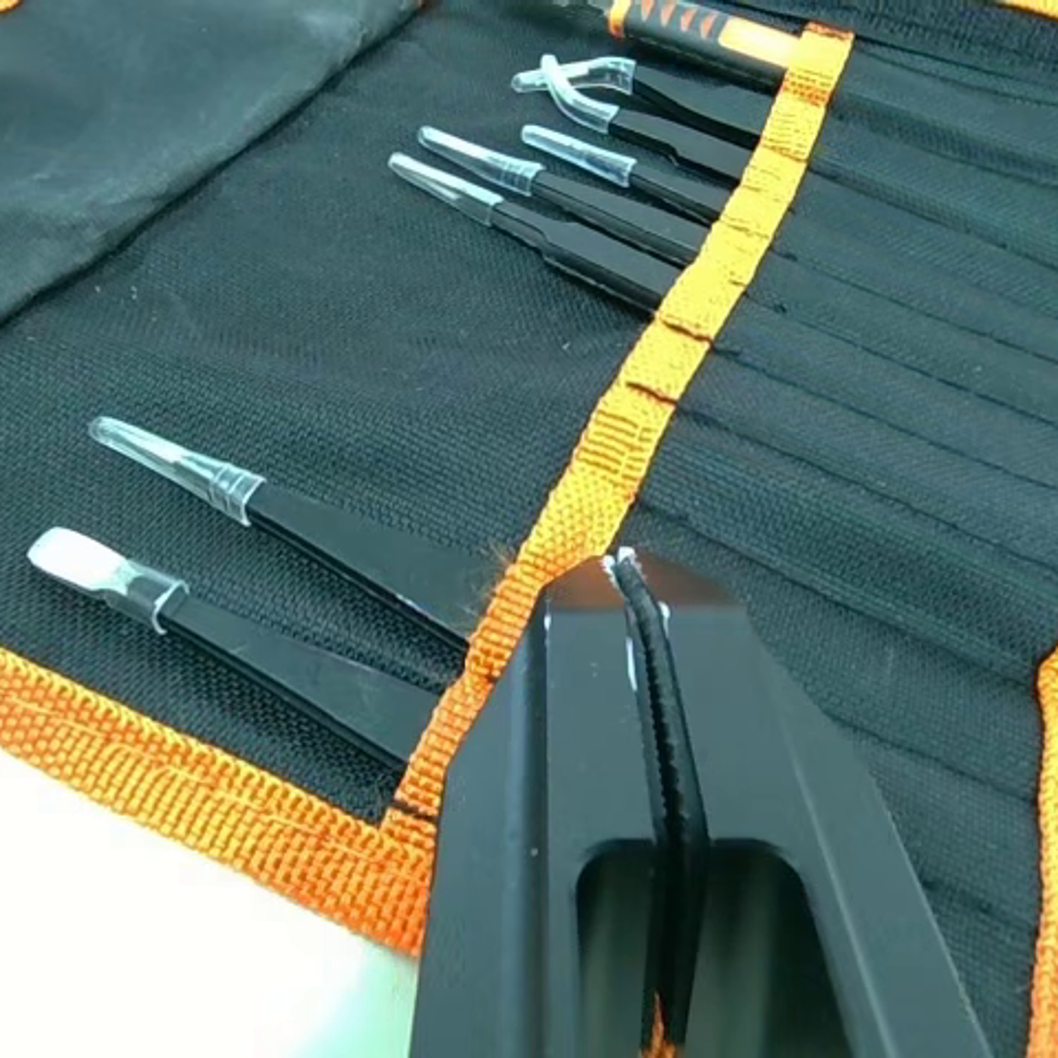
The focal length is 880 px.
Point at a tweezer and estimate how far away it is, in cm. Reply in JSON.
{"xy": [660, 232], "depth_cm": 14.5}
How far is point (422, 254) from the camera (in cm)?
14.3
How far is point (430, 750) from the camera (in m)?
0.10
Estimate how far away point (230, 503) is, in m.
0.11
